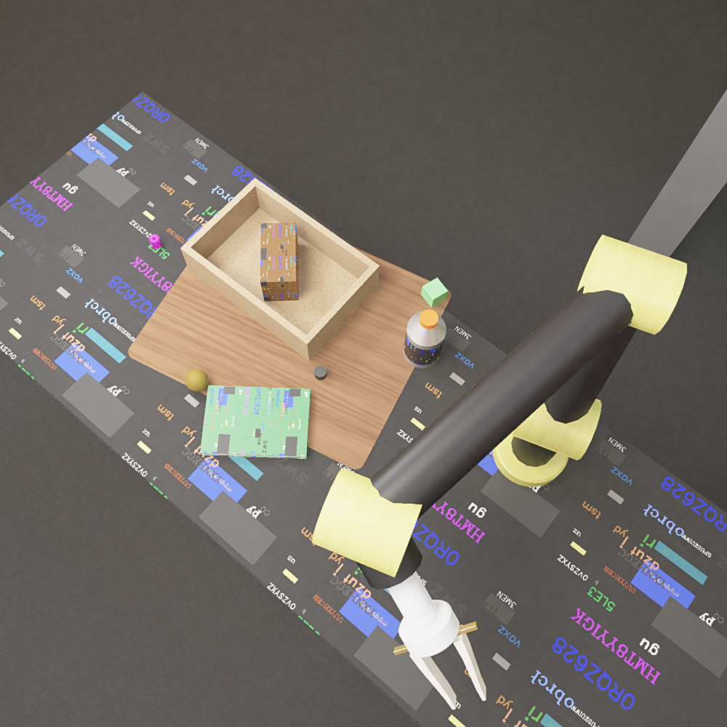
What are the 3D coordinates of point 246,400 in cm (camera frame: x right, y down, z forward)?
(-20.4, 6.4, 128.3)

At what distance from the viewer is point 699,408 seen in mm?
2234

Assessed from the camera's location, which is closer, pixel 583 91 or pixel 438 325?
pixel 438 325

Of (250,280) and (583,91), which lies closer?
(250,280)

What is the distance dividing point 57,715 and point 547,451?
1493 millimetres

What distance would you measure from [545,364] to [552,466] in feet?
1.36

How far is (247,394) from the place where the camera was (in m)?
1.29

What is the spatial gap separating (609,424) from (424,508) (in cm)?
150.9

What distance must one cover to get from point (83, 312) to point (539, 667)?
39.15 inches

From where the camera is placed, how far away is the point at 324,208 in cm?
248.7

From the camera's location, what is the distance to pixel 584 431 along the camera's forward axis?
1.06 meters

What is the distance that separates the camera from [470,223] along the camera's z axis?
247.5 cm

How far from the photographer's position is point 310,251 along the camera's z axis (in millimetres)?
1417

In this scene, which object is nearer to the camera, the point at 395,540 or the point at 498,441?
the point at 395,540

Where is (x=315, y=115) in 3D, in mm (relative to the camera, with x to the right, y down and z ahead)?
(-170, -886, 2640)

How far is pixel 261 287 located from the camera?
1.32 m

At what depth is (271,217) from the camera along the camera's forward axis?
144.5 cm
